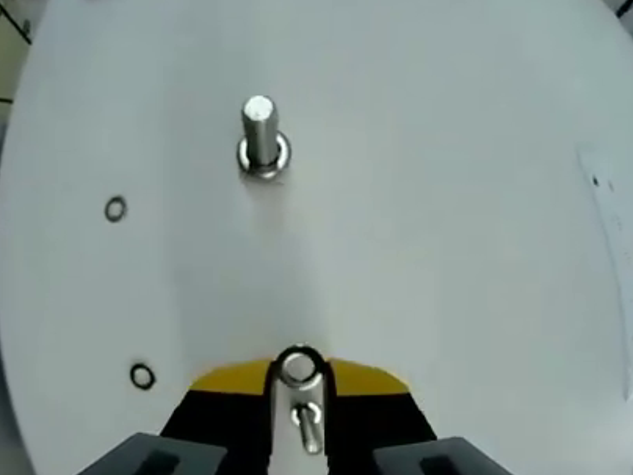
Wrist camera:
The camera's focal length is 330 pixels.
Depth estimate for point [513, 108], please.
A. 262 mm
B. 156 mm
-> A
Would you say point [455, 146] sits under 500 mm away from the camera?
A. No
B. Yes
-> B
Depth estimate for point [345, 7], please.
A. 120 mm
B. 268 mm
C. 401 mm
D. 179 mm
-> B
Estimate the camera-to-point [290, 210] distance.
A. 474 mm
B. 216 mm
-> B
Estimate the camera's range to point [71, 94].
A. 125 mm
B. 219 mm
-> B
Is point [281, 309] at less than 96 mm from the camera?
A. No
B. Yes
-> A
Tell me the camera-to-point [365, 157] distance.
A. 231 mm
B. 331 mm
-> A
